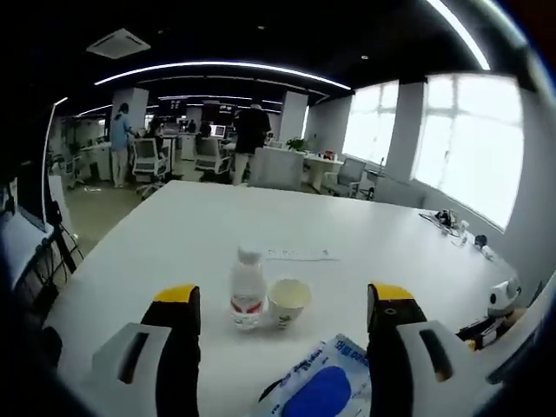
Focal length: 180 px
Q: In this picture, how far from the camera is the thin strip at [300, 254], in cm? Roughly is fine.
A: 51 cm
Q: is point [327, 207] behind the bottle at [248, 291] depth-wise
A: yes
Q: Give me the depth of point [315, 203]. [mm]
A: 934 mm
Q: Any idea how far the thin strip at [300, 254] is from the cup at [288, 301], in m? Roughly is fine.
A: 0.25 m
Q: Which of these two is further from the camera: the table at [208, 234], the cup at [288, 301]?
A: the table
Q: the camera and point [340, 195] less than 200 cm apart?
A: no
